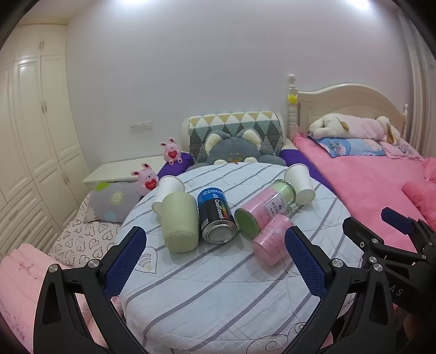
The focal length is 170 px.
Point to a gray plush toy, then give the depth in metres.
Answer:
(231,149), 0.995 metres

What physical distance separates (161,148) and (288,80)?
1194 millimetres

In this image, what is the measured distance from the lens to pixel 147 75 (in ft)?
3.564

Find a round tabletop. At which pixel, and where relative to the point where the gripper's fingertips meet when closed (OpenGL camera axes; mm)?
[218, 299], offset (6, -139, -67)

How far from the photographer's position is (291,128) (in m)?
1.167

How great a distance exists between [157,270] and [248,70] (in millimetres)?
1271

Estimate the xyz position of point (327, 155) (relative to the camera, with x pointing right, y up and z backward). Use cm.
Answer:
(70.6, 15.0, -87.4)

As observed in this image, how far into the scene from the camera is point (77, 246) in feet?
2.537

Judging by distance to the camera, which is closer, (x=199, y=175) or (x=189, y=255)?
(x=189, y=255)

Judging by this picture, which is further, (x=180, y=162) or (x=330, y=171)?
(x=180, y=162)

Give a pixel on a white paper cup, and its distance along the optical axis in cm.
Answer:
(169, 188), 38.0 cm

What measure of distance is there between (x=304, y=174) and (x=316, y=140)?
0.875 meters

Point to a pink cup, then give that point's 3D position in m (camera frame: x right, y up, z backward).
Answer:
(272,240), at (0.087, -0.090, -0.227)

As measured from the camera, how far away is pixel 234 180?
1.600 ft

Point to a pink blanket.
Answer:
[367, 185]

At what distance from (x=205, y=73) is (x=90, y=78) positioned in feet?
3.863

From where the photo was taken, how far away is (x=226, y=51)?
95.8 cm

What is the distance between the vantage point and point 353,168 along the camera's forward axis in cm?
70.4

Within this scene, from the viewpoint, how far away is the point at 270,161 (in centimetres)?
93.8

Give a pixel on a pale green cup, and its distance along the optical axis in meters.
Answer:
[179, 222], 0.275 meters

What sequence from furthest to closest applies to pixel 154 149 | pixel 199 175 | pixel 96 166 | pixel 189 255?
pixel 96 166 → pixel 154 149 → pixel 199 175 → pixel 189 255

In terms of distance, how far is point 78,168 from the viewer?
57.35 inches

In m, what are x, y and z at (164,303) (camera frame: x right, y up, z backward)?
(-0.075, -0.186, -0.194)
